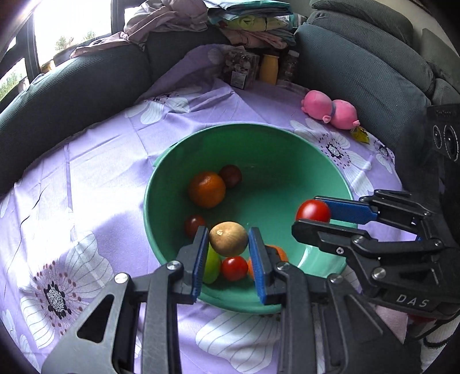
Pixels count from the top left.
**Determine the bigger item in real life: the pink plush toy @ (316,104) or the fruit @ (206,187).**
the pink plush toy

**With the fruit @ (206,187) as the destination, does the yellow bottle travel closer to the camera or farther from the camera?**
closer

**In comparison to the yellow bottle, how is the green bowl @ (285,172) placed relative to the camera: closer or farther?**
closer

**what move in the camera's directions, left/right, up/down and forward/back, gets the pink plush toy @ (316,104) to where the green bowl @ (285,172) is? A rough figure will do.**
left by 16 cm, down by 20 cm, back by 16 cm

